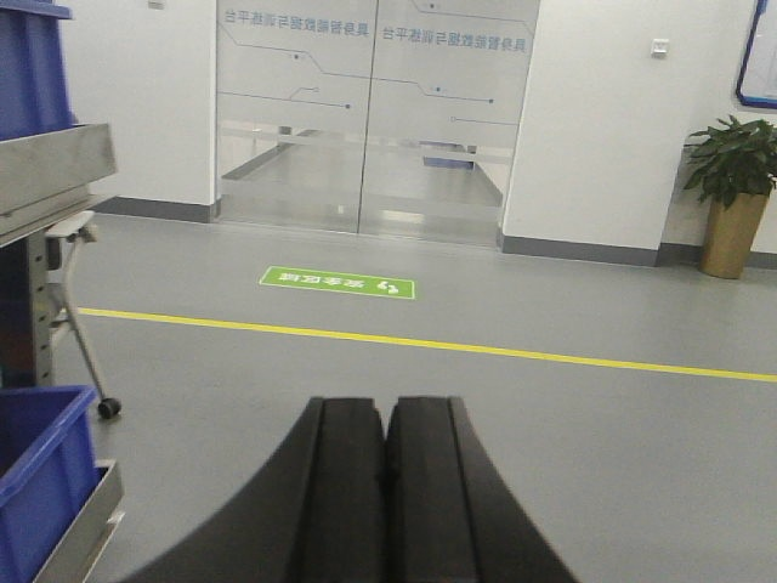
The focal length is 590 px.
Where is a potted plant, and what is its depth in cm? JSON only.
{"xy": [736, 184], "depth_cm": 341.0}
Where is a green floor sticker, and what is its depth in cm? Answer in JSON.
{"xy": [338, 283], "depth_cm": 293.6}
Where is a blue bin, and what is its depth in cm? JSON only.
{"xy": [44, 486], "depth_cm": 80.6}
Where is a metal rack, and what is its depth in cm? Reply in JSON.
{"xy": [56, 163], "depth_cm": 71.7}
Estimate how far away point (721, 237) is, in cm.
359.9
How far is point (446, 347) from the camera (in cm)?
234.6
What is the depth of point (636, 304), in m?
3.024
